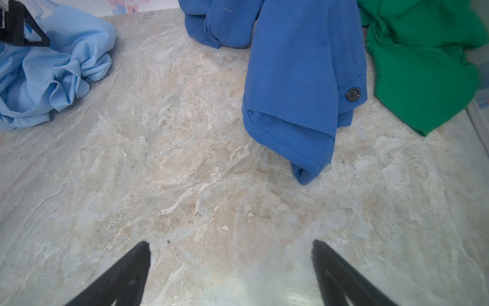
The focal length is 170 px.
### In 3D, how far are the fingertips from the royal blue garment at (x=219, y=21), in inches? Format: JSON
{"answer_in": 15.2}

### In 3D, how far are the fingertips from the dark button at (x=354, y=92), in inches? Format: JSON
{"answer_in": 11.8}

